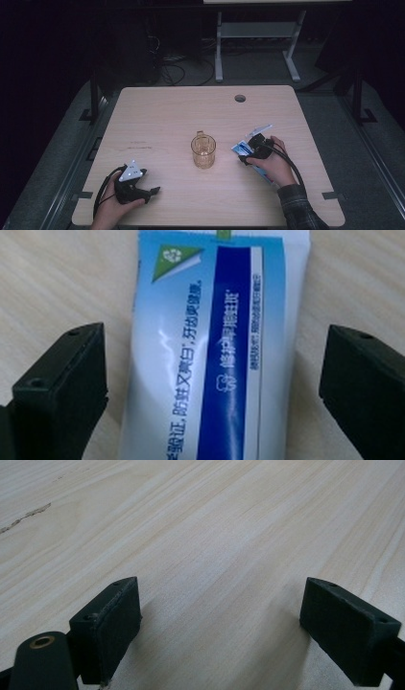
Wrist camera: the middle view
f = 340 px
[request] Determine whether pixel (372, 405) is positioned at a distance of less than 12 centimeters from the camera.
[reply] yes
